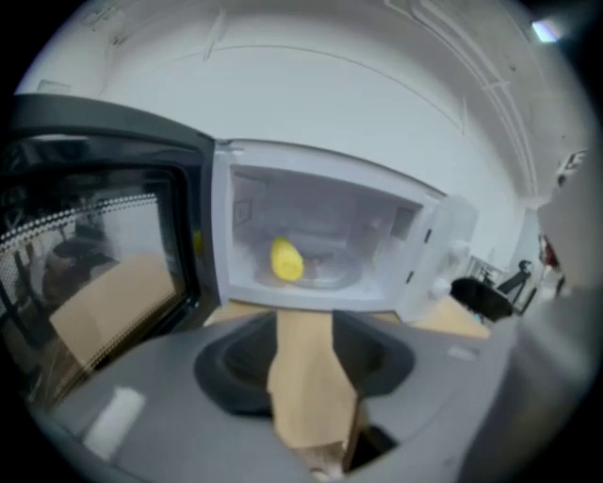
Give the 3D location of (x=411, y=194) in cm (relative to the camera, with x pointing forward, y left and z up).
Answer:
(16.4, -15.1, 6.5)

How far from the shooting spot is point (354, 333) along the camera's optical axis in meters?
0.069

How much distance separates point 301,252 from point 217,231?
24.1 cm

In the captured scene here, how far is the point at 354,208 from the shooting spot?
438mm

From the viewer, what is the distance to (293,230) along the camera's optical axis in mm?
457

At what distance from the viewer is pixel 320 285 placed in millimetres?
236

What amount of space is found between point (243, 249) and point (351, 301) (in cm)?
23.1

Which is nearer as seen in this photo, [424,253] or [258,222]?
[424,253]

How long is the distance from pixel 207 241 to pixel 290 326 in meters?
0.177

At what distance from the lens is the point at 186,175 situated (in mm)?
106

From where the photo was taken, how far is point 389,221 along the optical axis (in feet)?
0.849

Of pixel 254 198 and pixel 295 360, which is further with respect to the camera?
pixel 254 198

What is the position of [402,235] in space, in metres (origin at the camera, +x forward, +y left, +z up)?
(0.217, -0.173, 0.011)

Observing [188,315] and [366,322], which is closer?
[366,322]

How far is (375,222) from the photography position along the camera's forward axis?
0.314 meters

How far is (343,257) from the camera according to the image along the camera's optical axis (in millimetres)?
379

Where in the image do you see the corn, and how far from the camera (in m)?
[286, 259], 0.204 m

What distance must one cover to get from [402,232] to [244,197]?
33.0 centimetres
